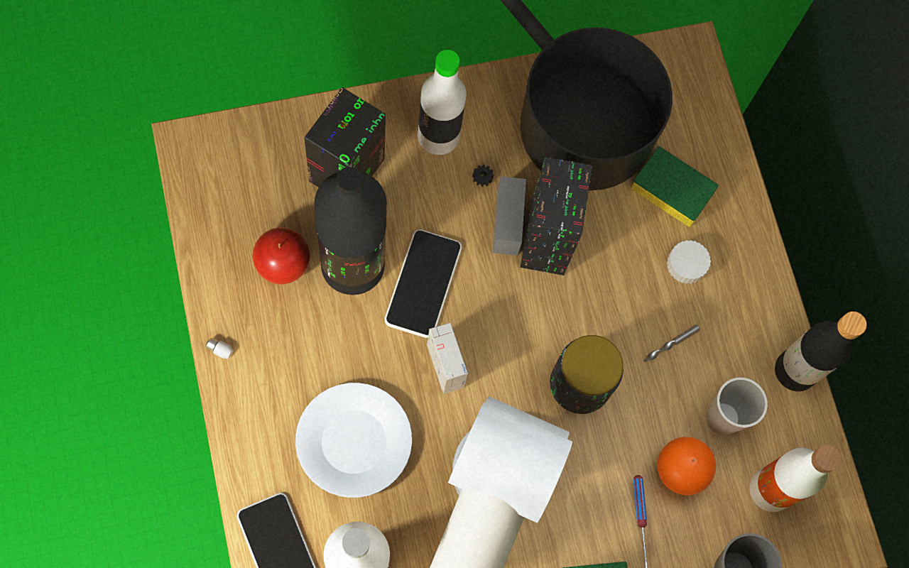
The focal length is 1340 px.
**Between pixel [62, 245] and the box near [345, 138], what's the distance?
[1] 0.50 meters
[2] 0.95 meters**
2

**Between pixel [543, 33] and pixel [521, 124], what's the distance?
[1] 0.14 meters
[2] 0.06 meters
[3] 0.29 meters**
1

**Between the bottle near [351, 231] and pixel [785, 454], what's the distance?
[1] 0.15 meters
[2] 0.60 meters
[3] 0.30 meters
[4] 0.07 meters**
2

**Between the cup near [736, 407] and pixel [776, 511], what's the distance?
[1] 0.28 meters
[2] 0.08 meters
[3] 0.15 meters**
3

